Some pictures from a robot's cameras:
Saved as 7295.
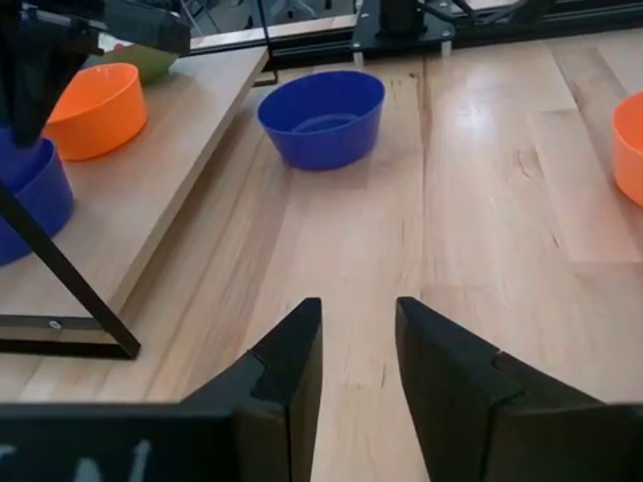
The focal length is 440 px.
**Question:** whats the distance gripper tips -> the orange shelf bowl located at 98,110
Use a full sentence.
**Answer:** Measured from the fingertips, the orange shelf bowl located at 98,110 is 366 millimetres away.

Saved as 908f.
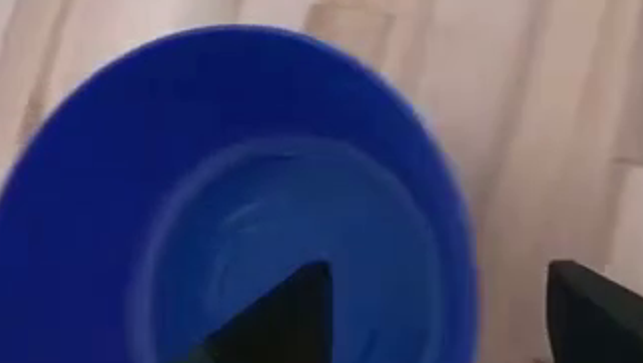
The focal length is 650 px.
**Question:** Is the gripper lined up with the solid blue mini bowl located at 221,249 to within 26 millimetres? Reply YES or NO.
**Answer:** NO

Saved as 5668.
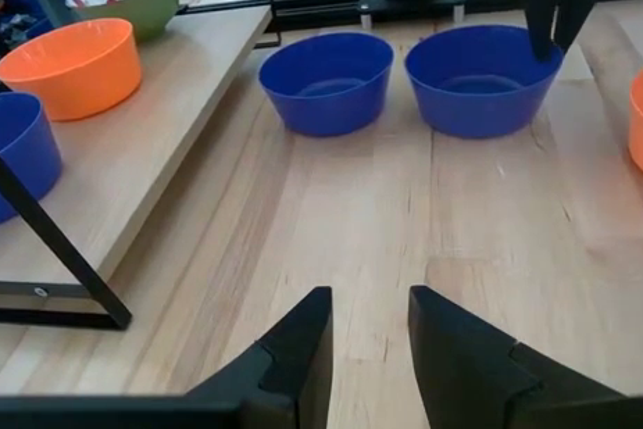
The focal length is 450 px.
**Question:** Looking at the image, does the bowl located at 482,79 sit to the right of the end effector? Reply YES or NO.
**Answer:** YES

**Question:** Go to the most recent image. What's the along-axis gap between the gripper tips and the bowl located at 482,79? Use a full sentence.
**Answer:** The forward offset of the bowl located at 482,79 from the gripper's fingertips along the approach axis is 349 millimetres.

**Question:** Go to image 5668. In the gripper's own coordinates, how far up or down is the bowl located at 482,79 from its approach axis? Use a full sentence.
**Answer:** Looking through the wrist camera, the vertical separation between the gripper's forward line and the bowl located at 482,79 is 47 millimetres up.

